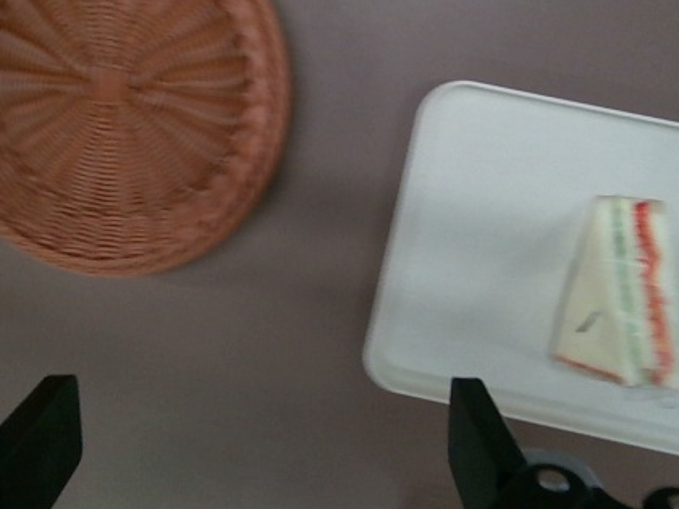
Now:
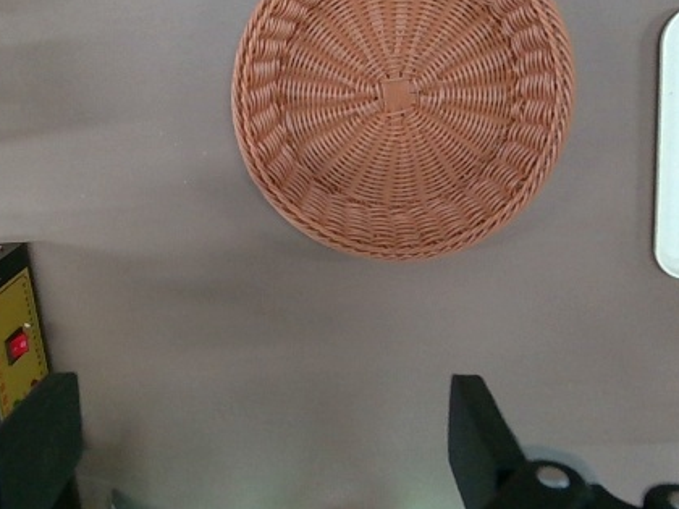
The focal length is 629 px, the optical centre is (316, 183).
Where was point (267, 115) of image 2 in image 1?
out of view
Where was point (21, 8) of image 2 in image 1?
out of view
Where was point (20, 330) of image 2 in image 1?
out of view
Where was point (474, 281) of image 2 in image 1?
[165, 320]
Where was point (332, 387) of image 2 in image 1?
out of view
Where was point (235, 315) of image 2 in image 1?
out of view
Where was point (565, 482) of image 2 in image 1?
on the gripper
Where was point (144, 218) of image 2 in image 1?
out of view
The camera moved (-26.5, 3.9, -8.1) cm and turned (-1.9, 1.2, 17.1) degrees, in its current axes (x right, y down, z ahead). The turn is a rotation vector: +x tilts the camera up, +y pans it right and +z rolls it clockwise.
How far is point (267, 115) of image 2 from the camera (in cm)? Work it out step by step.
Match in image 1: out of view, so can't triangulate
Estimated depth ≈ 57.0 cm
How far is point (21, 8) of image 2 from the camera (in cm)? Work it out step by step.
Match in image 1: out of view, so can't triangulate
Estimated depth ≈ 58.2 cm
